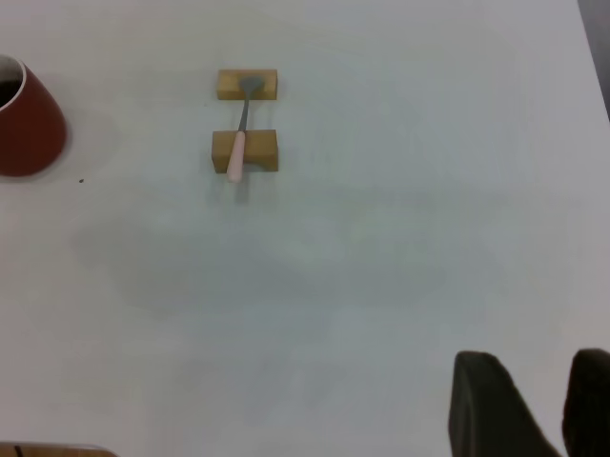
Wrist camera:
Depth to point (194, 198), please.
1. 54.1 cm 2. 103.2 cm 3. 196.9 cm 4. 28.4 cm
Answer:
1
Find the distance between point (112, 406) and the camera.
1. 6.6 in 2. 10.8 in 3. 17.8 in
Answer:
3
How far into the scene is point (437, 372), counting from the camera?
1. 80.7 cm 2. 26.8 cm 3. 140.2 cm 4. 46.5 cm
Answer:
4
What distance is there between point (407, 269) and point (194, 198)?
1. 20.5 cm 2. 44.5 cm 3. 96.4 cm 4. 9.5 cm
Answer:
1
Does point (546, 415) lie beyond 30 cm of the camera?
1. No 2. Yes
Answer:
2
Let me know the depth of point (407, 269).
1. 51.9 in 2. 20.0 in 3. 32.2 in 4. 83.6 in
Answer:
2
